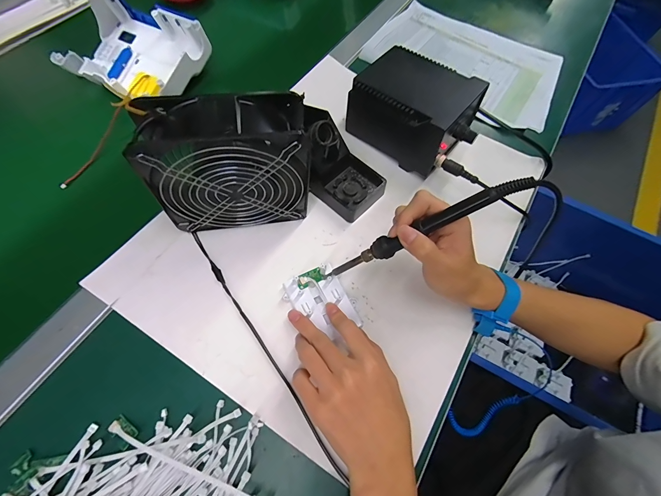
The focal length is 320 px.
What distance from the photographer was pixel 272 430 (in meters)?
0.30

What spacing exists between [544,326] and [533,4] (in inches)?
26.70

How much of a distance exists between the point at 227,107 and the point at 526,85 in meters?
0.53

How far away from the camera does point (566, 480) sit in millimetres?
363

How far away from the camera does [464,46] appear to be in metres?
0.56

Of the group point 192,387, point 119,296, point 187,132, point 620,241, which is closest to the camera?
point 187,132

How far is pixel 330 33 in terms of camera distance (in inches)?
55.06

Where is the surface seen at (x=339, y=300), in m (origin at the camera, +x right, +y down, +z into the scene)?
(0.010, 0.058, 0.346)

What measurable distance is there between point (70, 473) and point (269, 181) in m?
0.31

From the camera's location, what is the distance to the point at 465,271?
0.964 feet

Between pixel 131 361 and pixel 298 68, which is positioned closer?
pixel 131 361

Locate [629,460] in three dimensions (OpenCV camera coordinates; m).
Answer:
(0.269, 0.192, 0.286)

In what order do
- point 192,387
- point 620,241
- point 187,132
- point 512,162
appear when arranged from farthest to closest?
point 620,241
point 512,162
point 192,387
point 187,132

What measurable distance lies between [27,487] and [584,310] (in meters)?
0.55

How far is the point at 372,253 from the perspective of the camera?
0.32 meters

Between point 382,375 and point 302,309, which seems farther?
point 302,309

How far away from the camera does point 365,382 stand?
0.26 metres

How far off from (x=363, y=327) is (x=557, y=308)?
0.685 ft

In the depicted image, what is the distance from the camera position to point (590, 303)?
357 millimetres

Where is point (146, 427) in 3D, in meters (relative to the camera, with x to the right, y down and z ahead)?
(-0.166, 0.162, 0.285)

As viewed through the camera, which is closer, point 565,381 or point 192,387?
point 192,387

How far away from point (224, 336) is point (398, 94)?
0.34 meters

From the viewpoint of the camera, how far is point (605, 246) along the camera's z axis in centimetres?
69.6
